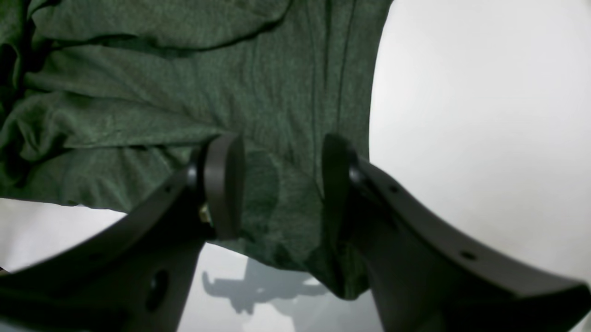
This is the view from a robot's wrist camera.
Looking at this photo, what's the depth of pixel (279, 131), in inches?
approximately 6.0 inches

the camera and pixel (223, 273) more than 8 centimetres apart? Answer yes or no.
yes

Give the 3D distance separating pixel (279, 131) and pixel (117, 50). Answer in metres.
approximately 0.128 metres

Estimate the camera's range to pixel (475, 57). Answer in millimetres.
approximately 139 millimetres

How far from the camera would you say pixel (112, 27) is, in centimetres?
approximately 16.3 centimetres

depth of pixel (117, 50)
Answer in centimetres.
approximately 17.2 centimetres

